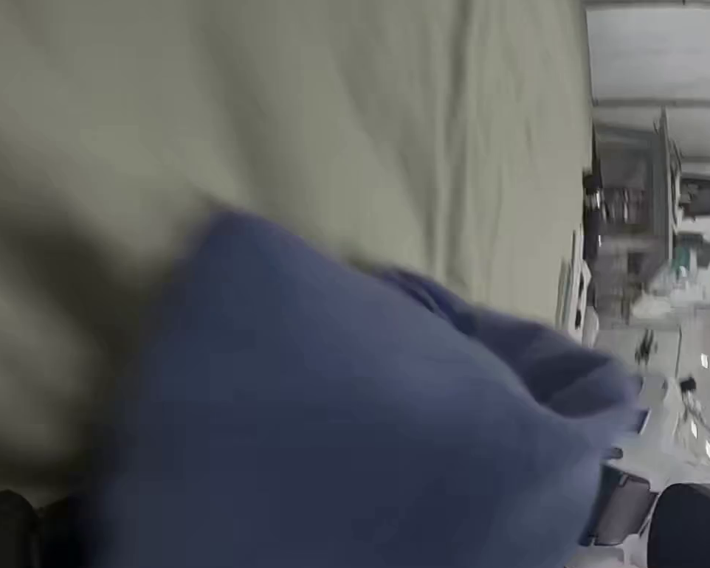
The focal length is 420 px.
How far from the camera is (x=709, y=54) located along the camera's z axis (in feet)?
4.901

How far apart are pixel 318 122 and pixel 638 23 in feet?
8.554

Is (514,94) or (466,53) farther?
(514,94)

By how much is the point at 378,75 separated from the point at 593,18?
8.454ft

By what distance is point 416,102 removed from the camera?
170 millimetres

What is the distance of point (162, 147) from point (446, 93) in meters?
0.161

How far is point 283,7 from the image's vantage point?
0.322ft

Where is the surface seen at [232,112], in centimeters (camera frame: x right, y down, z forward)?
(-3.0, -4.0, 9.2)

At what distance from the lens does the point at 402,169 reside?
0.165 m

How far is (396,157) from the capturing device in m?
0.159

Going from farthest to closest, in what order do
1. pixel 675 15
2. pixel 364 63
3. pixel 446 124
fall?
pixel 675 15 > pixel 446 124 > pixel 364 63

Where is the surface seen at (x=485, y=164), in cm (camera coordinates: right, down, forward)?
(8.2, -7.8, 25.5)

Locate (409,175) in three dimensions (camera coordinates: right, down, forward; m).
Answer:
(0.022, -0.045, 0.170)

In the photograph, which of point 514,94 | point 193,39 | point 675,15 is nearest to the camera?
point 193,39

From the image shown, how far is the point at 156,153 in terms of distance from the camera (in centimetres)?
7.7

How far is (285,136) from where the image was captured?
10.8cm

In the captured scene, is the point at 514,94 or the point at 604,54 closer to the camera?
the point at 514,94

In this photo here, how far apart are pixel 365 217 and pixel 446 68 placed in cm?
10.7

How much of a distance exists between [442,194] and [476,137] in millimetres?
64

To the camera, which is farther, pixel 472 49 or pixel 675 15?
pixel 675 15

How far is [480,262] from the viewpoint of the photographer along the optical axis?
0.854ft

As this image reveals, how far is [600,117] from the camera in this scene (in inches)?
79.04
